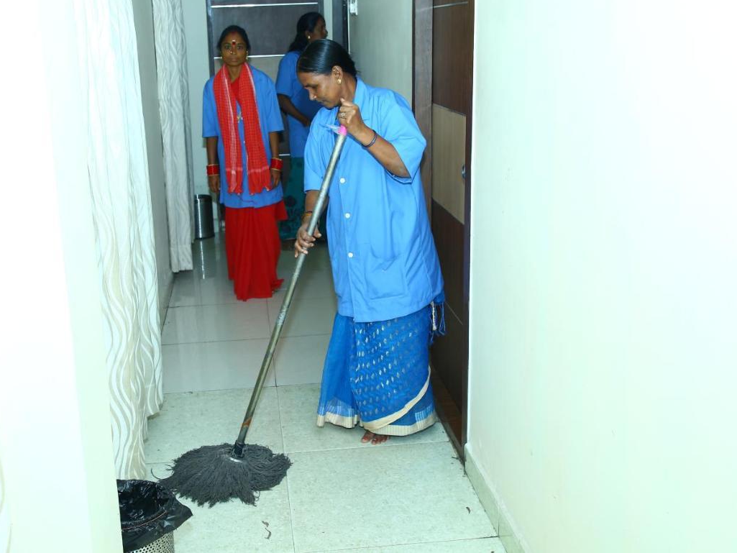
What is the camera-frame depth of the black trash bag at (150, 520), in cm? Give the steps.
Edge pixels: (119, 515), (192, 515)
Real size across the view ≈ 18.0 cm
Size in the image = 192 - 119 = 73 px
Focal length ≈ 820 px
Depth = focal length * real size / size in the image = 820 * 18.0 / 73 = 202.2 cm
